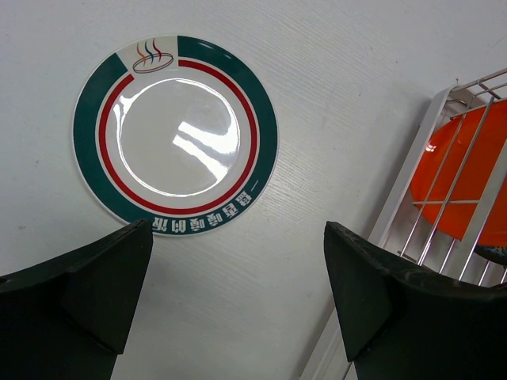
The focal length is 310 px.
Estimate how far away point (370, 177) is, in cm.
36.6
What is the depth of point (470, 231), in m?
0.241
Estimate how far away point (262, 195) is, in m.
0.340
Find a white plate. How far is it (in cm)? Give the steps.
Position in the image: (177, 130)
Endpoints: (74, 135), (277, 135)
Size in the image = 277 - 74 = 203 px
True size ≈ 20.4 cm
Distance from the camera = focal length × true size / size in the image = 310 × 20.4 / 203 = 31.2 cm
